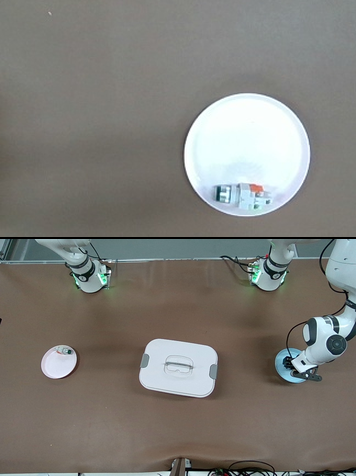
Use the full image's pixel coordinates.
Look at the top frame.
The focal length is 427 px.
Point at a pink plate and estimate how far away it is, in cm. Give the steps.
Location: (247, 140)
Opposite edges: (184, 155), (310, 155)
Size in pixels = 310 - 184 = 126 px
Real size ≈ 18.6 cm
Depth = focal length * real size / size in pixels = 427 * 18.6 / 126 = 63.0 cm
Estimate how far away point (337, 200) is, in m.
0.65
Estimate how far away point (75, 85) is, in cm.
63.4
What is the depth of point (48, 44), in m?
0.63
